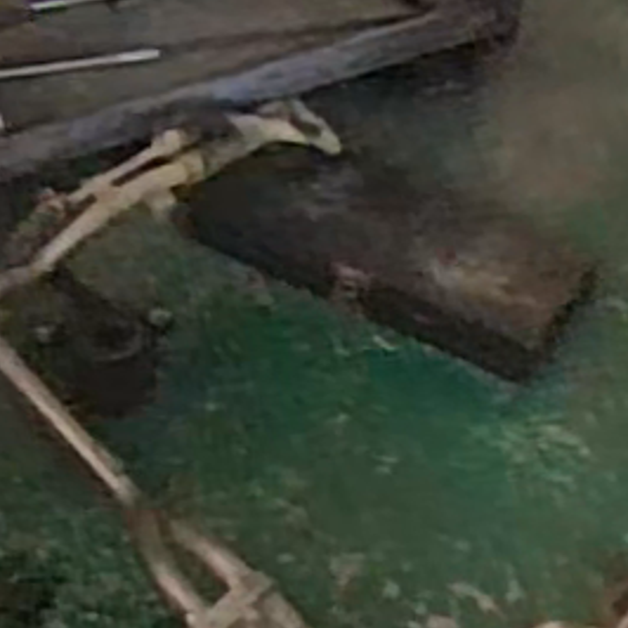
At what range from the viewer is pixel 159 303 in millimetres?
1137

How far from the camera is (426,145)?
129.5 cm

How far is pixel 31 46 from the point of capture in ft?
3.999

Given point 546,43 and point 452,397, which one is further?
point 546,43

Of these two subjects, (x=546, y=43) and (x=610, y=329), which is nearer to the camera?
(x=610, y=329)

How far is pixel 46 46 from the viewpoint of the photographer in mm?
1213

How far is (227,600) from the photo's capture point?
35.10 inches

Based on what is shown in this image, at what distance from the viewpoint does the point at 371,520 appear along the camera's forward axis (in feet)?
3.415

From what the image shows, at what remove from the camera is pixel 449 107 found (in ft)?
4.313

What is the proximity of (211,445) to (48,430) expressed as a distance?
5.12 inches

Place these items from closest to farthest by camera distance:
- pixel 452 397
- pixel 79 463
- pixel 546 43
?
pixel 79 463, pixel 452 397, pixel 546 43

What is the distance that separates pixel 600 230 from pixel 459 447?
293 millimetres

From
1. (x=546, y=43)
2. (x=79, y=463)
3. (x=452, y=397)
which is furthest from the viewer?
(x=546, y=43)

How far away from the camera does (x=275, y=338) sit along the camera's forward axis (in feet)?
3.796

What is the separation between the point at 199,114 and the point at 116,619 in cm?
44.7

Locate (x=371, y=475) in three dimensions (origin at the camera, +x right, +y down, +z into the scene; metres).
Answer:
(0.043, 0.119, 1.065)

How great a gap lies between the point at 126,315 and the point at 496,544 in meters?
0.330

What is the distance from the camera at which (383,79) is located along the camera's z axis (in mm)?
1299

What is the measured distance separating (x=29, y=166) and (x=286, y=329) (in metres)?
0.234

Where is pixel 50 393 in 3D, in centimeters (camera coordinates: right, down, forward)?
(-18.5, 5.6, 102.4)

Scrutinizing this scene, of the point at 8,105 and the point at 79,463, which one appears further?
the point at 8,105

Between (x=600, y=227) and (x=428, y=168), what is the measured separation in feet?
0.521

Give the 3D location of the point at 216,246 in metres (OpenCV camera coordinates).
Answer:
(-0.078, -0.053, 1.180)
